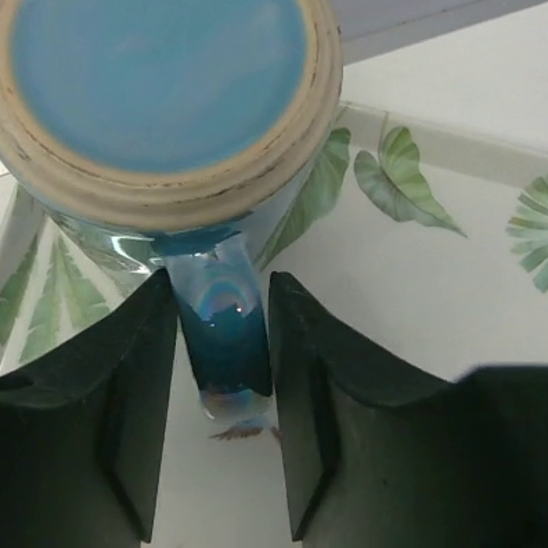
Taking the leaf-patterned tray near <468, 251> as the reference point, is the handle to the right or to the left in the picture? left
Which way must the leaf-patterned tray near <468, 251> move to reach the mug, left or right? left
Hey, can you tell me if the handle is wider than 0.7 cm? Return a boolean. true
Looking at the handle, would the leaf-patterned tray near <468, 251> have to come closer to the camera or go farther from it to end up there? closer
The handle stays where it is. Does the mug need to move up or down in the image to get there? down
Okay, so there's the leaf-patterned tray near <468, 251>. Is the mug farther from the camera than that, or closer? closer
